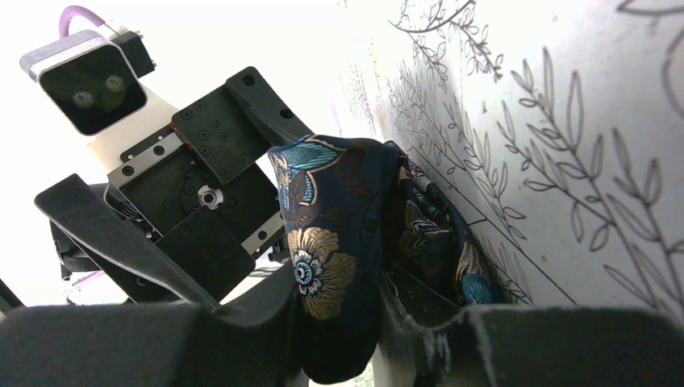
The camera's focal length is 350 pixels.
* **3D dist the spot at pixel x=284, y=268 to the spot at pixel x=488, y=229:** 6 centimeters
* **closer one (the spot at pixel x=509, y=144, the spot at pixel x=294, y=294):** The spot at pixel x=509, y=144
* **nearest pick (the spot at pixel x=284, y=268, the spot at pixel x=641, y=332):** The spot at pixel x=641, y=332
* **the spot at pixel x=488, y=229-to-spot at pixel x=189, y=33 depth gap:** 56 centimeters
* **Euclidean distance the spot at pixel x=509, y=144 to the spot at pixel x=294, y=294:** 6 centimeters
* **lens-to-spot at pixel x=552, y=262 distance:** 6 centimeters
